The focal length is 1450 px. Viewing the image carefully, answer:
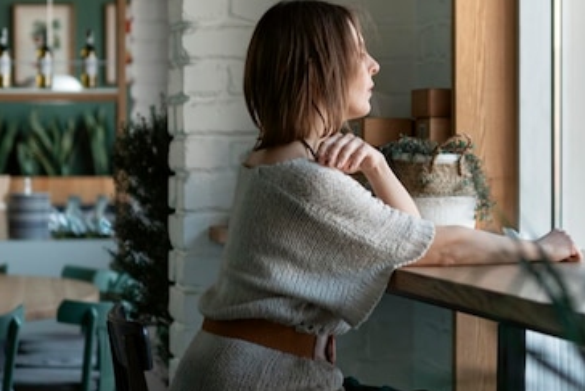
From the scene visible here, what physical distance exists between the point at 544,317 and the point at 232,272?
74 cm

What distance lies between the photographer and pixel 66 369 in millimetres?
5665

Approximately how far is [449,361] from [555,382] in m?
2.85

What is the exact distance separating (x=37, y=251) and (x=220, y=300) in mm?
5529

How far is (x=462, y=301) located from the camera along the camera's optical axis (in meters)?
2.04

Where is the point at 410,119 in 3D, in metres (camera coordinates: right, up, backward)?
(0.28, 0.18, -3.44)

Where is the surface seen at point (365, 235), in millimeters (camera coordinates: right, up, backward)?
(114, -62, -2257)

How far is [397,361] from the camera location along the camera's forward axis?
3684mm

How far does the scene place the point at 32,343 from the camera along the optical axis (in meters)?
6.19

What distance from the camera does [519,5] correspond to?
3.28m

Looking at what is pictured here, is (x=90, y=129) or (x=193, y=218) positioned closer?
(x=193, y=218)

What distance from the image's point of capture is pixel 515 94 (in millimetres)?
3286

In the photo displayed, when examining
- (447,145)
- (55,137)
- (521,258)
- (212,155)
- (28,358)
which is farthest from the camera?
(55,137)

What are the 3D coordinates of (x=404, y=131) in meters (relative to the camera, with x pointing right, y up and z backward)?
(0.27, 0.15, -3.45)

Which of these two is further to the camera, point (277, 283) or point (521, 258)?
point (277, 283)

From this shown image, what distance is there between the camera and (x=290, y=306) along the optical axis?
7.41 ft

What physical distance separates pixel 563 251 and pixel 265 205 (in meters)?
0.49

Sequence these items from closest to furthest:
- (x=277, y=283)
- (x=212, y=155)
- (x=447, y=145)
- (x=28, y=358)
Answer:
(x=277, y=283) → (x=447, y=145) → (x=212, y=155) → (x=28, y=358)

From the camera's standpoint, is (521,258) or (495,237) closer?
(521,258)

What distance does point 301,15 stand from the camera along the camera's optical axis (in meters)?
2.47

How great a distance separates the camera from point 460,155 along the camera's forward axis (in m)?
2.82

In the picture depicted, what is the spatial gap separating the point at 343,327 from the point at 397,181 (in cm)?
41

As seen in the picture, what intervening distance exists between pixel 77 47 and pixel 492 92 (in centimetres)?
1024
